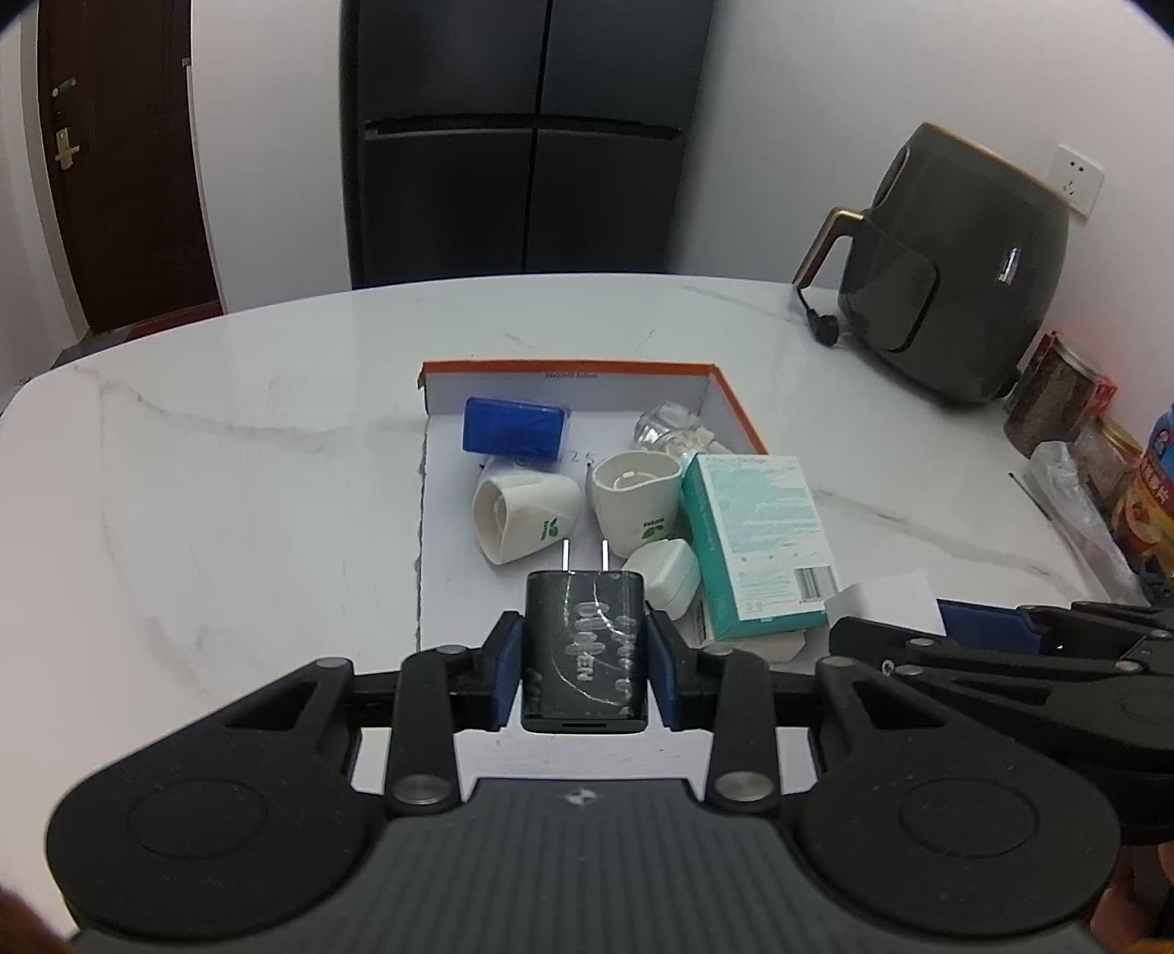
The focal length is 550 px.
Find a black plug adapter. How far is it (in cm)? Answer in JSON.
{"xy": [585, 654], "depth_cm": 13.9}
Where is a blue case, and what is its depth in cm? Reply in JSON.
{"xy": [516, 428], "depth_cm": 31.6}
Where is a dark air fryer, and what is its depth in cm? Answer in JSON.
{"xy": [954, 272], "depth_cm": 44.4}
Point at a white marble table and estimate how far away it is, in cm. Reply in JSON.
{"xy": [221, 514], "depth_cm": 32.4}
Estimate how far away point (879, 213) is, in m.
0.502
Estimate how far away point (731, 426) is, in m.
0.397
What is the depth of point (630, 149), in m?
1.170
